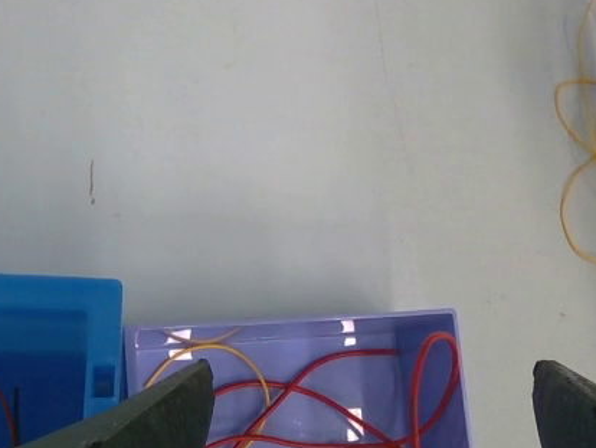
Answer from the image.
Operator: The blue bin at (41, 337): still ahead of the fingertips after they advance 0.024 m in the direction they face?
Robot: yes
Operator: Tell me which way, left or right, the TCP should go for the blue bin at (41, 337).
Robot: left
